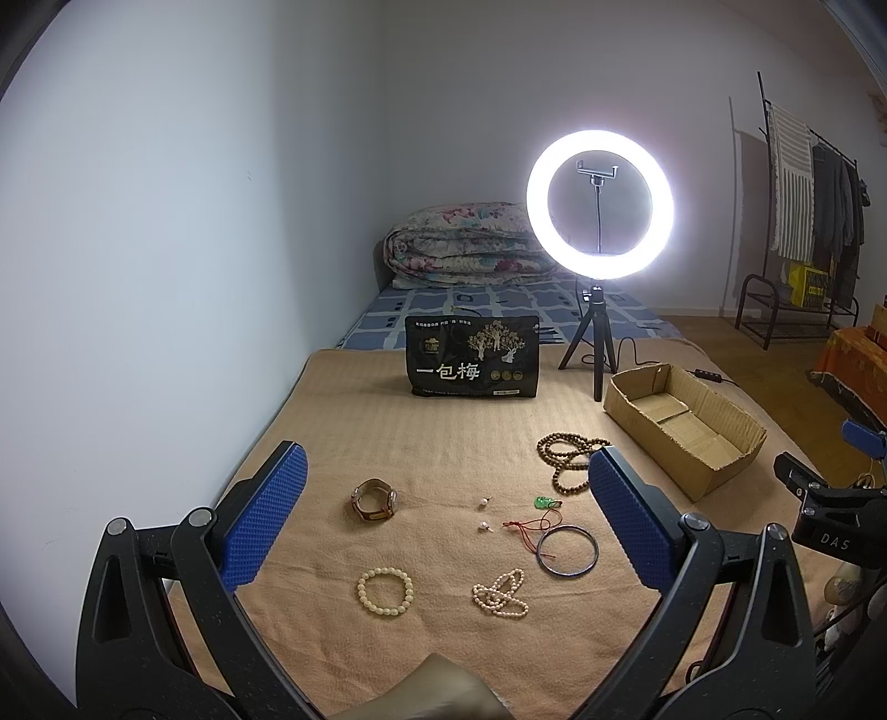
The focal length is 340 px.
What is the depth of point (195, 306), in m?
0.389
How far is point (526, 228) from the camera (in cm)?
122.8
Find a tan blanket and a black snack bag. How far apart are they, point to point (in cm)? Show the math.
Tan blanket: at (448, 453), depth: about 48.7 cm
Black snack bag: at (454, 353), depth: about 60.6 cm
Offset across the image: about 14.7 cm
Depth offset = 60.6 - 48.7 = 11.9 cm
Straight-line distance = sqrt(offset across the image^2 + depth offset^2) = sqrt(14.7^2 + 11.9^2) = 18.9 cm
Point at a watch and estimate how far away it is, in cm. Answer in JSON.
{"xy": [374, 483], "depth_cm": 41.8}
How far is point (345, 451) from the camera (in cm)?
49.6
